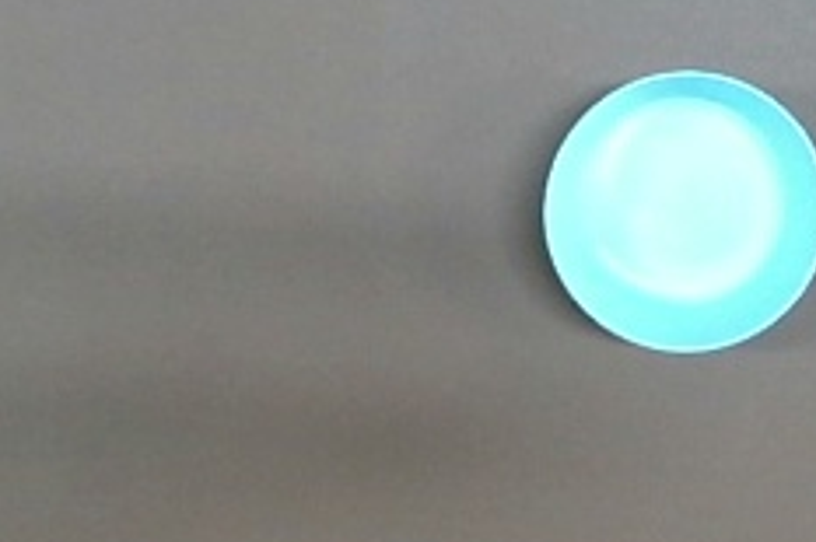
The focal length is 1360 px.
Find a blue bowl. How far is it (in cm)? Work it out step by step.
Location: (688, 208)
Opposite edges: (686, 71), (686, 351)
Apparent span = 351 - 71 = 280 px
Real span ≈ 12.1 cm
Depth = focal length · real span / apparent span = 1360 · 12.1 / 280 = 58.8 cm
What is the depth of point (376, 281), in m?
0.63
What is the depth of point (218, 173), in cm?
62.1
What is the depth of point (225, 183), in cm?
62.2
